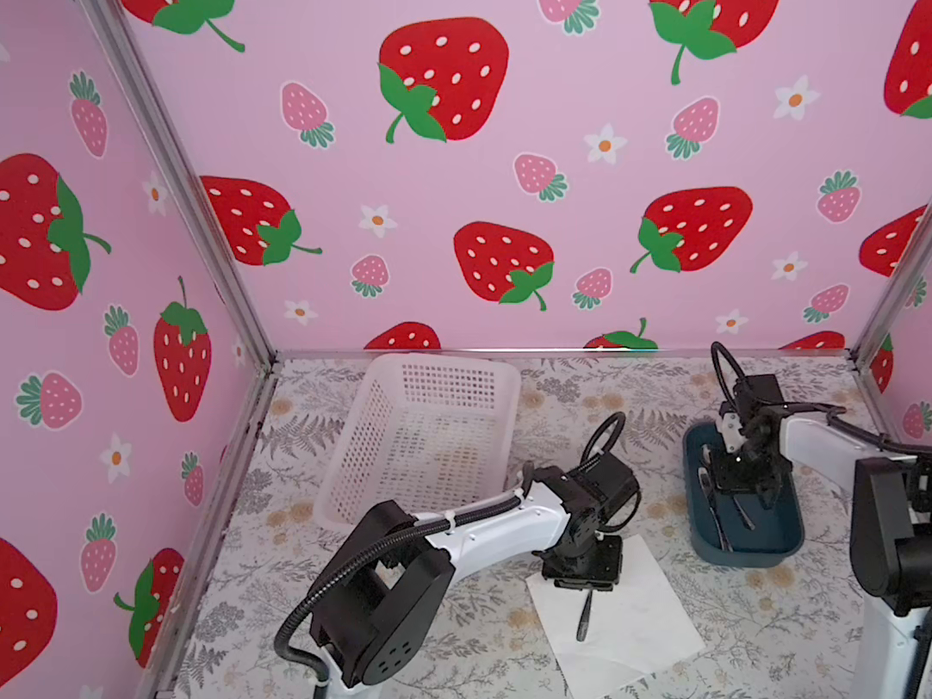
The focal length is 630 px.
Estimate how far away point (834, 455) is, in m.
0.67
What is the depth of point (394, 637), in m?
0.51
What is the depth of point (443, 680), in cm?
84.9
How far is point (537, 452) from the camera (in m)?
1.10
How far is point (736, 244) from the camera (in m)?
1.10
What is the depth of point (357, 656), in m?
0.50
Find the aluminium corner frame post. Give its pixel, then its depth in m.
(207, 192), 1.008 m
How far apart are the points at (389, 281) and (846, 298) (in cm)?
85.8
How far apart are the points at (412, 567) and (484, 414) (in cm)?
64.3
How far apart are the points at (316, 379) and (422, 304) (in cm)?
25.1
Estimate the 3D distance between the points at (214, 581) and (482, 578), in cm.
40.2
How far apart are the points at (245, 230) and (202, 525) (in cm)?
50.4
